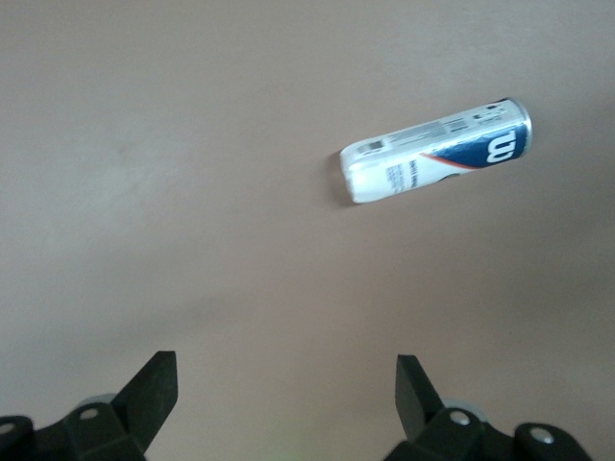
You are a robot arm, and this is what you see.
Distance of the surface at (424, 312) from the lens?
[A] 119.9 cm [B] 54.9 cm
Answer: [B]
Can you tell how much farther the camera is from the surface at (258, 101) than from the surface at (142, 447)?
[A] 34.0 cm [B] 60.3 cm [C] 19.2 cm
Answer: [A]
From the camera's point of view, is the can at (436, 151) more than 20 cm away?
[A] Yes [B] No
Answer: [A]
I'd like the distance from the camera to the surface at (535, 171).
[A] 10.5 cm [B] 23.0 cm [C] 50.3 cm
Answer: [C]
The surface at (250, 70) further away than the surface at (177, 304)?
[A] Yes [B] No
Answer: [B]
